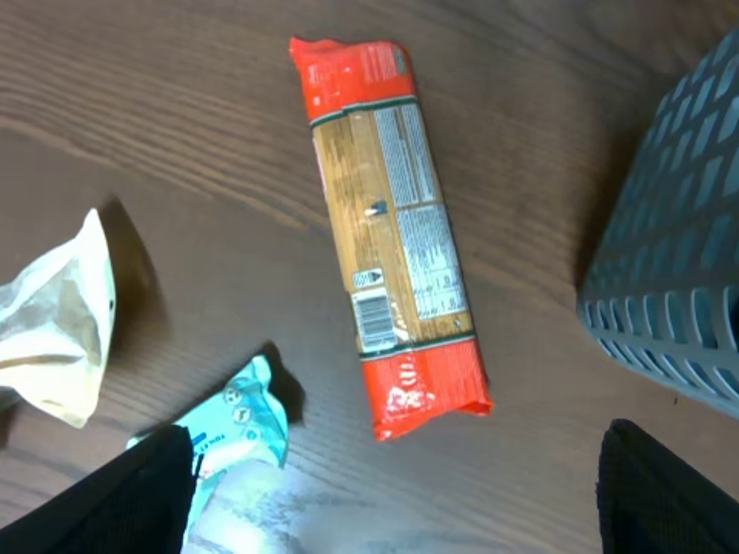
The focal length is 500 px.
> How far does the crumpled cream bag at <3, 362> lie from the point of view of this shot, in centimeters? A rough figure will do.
33 cm
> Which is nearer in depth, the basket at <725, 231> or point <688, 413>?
the basket at <725, 231>
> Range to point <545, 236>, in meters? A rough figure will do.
0.40 m
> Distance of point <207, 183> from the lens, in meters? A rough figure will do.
0.40 m
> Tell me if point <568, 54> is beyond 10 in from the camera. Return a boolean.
true
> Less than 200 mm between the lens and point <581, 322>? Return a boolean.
false
